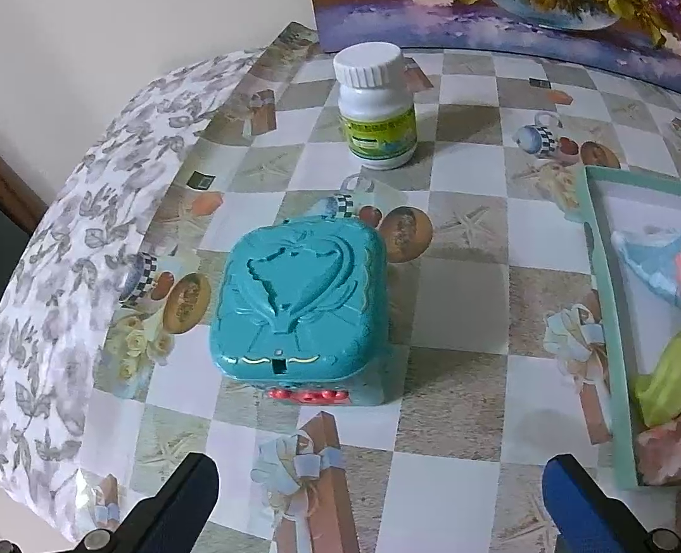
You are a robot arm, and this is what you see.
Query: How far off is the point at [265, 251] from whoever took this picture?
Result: 18.3 cm
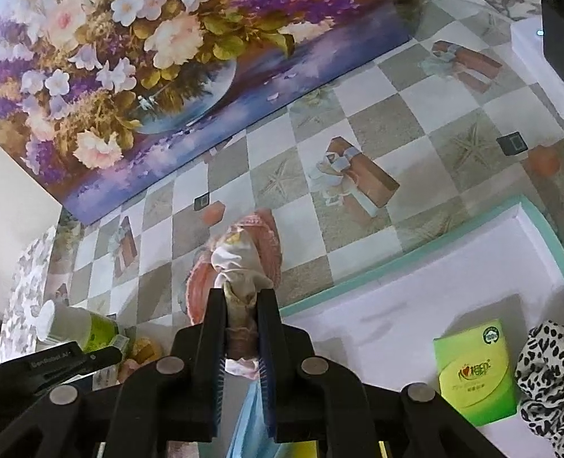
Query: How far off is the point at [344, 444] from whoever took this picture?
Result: 5.4 cm
